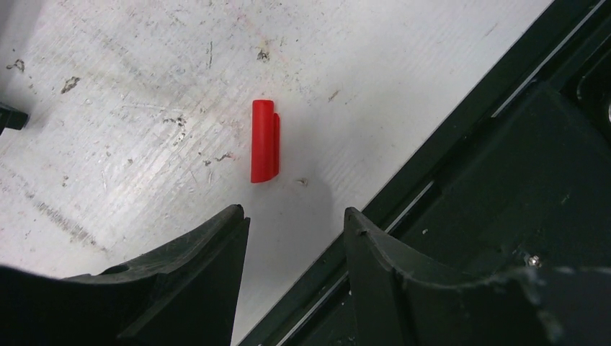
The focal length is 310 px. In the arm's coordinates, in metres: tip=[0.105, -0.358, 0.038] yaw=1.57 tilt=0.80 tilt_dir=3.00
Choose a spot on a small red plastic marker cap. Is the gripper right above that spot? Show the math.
Small red plastic marker cap: at (266, 119)
Spot straight below the gripper: (288, 202)
Gap right in the picture ~ -0.013 m
Gap up in the picture ~ 0.045 m
Picture right, in the arm's axes = (cos(yaw), sin(yaw)) = (cos(1.57), sin(1.57)) = (0.001, 1.000)
Picture up, in the arm's axes = (-sin(yaw), cos(yaw)) = (-1.000, 0.001)
Move = gap right * picture right + gap up * picture up = -0.013 * (0.001, 1.000) + 0.045 * (-1.000, 0.001) = (-0.045, -0.013) m
Goal = tip + move = (0.105, -0.358) + (-0.045, -0.013) = (0.060, -0.371) m
Length of the move = sqrt((-0.045)**2 + (-0.013)**2) = 0.047 m
Lined up (within 0.02 m)? 0.047 >= 0.02, so no
